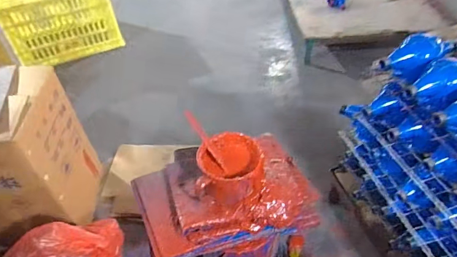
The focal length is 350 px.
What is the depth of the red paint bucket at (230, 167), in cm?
78.2
